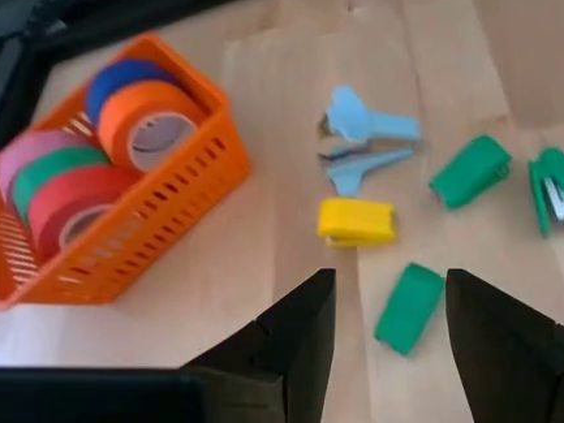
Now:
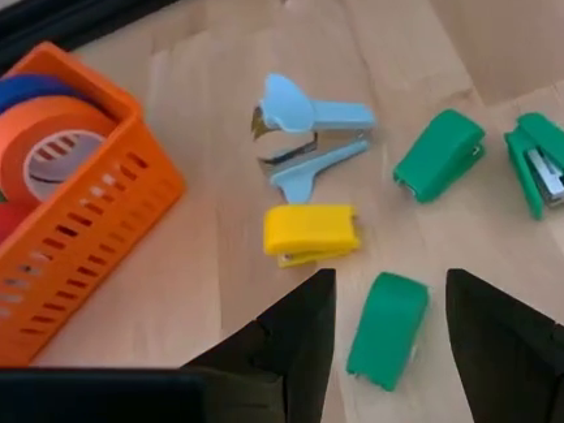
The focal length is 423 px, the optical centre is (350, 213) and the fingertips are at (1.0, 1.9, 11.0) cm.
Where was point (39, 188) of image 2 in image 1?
[136, 156]
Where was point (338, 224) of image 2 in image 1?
[378, 219]
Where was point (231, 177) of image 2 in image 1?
[290, 163]
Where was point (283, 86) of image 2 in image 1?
[348, 98]
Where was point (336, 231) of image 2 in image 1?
[377, 224]
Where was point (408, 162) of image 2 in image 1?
[442, 176]
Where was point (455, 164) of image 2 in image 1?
[482, 181]
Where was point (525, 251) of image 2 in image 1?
[531, 261]
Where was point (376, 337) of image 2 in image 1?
[400, 313]
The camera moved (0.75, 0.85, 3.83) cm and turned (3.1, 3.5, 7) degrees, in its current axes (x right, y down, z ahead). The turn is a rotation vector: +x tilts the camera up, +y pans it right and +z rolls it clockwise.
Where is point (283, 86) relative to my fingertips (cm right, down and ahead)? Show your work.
Same point in image 1: (348, 98)
Lens distortion: small
Without the rotation = (348, 98) rotated by (-3.1, -3.5, -7) degrees = (310, 125)
Parallax in y = 125 − 86 = 39 px
Pixels from centre = 125 − 213 = -88 px
Depth = (focal length × move down − pixels from centre × move ahead) / parallax = (423 × 0.85 − (-88) × 3.83) / 39 = (359.55 − (-337.04)) / 39 = 696.59 / 39 = 17.9 cm
Right of the camera = (x − centre x) × depth / focal length = (283 − 350) × 17.9 / 423 = -2.8 cm
Down from the camera = (y − centre y) × depth / focal length = (86 − 213) × 17.9 / 423 = -5.4 cm
Offset = (right, down, depth) − fingertips = (-2.8, -5.4, 17.9) − (1.0, 1.9, 11.0) = (-3.8, -7.3, 6.9) cm
Would the fingertips close on that exact spot? no
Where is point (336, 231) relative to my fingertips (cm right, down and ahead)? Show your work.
Same point in image 1: (377, 224)
Lens distortion: small
Without the rotation = (377, 224) rotated by (-3.1, -3.5, -7) degrees = (354, 245)
Parallax in x = 354 − 336 = 18 px
Pixels from centre = 354 − 350 = 4 px
Depth = (focal length × move right − pixels from centre × move ahead) / parallax = (423 × 0.75 − 4 × 3.83) / 18 = (317.25 − 15.32) / 18 = 301.93 / 18 = 16.8 cm
Right of the camera = (x − centre x) × depth / focal length = (336 − 350) × 16.8 / 423 = -0.6 cm
Down from the camera = (y − centre y) × depth / focal length = (231 − 213) × 16.8 / 423 = 0.7 cm
Offset = (right, down, depth) − fingertips = (-0.6, 0.7, 16.8) − (1.0, 1.9, 11.0) = (-1.6, -1.2, 5.8) cm
Would the fingertips close on that exact spot? no
